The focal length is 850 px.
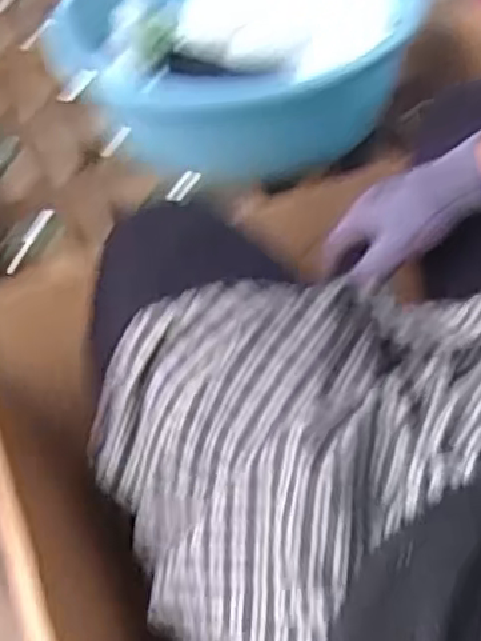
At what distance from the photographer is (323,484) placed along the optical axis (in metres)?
0.43

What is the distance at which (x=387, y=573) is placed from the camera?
15.44 inches

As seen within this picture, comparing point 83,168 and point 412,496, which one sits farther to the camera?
point 83,168

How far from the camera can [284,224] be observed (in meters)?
0.83

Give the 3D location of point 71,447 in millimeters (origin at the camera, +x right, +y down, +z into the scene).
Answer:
(-136, 102, 704)

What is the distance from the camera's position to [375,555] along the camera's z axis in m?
0.41

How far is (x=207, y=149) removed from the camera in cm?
79.4

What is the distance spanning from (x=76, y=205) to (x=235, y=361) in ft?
1.40

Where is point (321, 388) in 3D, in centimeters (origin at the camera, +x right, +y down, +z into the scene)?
(4.6, 3.8, 48.0)

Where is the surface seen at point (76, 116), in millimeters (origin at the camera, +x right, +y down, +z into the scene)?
(-179, -223, 937)

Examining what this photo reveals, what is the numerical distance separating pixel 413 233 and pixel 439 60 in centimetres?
31.3

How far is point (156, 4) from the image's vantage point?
2.997 ft

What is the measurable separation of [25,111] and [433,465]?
2.206 ft

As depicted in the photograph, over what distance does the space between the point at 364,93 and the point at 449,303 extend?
0.27 meters

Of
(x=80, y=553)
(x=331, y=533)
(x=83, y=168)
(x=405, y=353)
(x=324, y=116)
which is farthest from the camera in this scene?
(x=83, y=168)

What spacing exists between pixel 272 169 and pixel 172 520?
0.43m

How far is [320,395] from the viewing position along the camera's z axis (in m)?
0.48

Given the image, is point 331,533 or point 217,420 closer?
point 331,533

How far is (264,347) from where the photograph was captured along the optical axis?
1.618 feet

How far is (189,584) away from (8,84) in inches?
26.93

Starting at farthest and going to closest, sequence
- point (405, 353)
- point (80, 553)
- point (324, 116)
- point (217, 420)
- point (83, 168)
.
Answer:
1. point (83, 168)
2. point (324, 116)
3. point (80, 553)
4. point (405, 353)
5. point (217, 420)

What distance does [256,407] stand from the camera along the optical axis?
0.48 meters

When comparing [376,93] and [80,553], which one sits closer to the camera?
[80,553]
